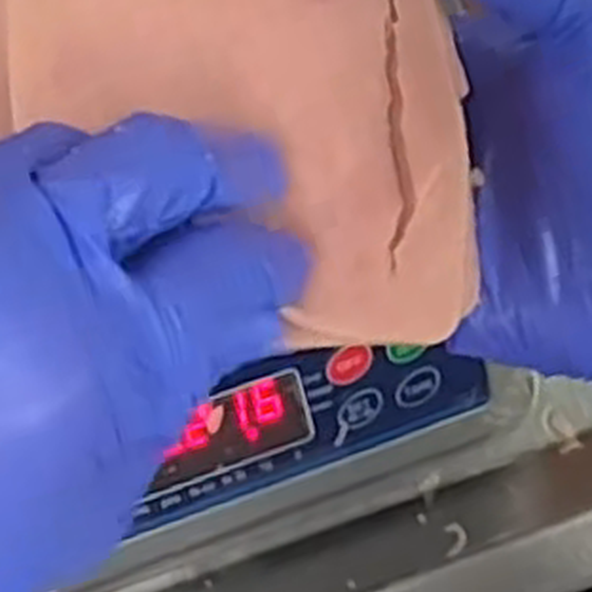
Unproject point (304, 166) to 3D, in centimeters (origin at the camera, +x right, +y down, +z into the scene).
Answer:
(0.2, -2.7, 22.8)

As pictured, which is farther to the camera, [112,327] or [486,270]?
[486,270]

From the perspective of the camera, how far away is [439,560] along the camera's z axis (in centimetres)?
42.6

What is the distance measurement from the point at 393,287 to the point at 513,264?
3.3 centimetres

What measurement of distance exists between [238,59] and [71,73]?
35mm

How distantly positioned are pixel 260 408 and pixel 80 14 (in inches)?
7.36

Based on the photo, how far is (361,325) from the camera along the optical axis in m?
0.216

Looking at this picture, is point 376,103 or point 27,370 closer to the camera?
point 27,370

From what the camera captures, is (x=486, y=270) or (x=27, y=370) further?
(x=486, y=270)

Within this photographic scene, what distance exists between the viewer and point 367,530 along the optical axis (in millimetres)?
443

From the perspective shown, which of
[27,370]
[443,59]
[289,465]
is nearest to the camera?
[27,370]

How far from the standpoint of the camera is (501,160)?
0.238 m

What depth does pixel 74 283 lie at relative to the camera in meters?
0.156

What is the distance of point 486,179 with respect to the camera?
240 mm

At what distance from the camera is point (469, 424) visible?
1.378 ft

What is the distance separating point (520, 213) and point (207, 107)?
0.230 feet

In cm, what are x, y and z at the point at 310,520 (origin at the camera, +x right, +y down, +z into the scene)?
(0.6, 8.8, 44.7)

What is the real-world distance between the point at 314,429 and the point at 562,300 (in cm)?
16.9

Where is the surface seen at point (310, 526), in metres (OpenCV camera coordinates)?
(0.006, 0.090, 0.446)

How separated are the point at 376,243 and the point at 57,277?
0.275 ft

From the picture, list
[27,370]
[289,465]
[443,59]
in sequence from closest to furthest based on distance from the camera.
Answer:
[27,370] → [443,59] → [289,465]

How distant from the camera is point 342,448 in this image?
15.69 inches

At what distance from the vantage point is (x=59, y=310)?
0.506ft
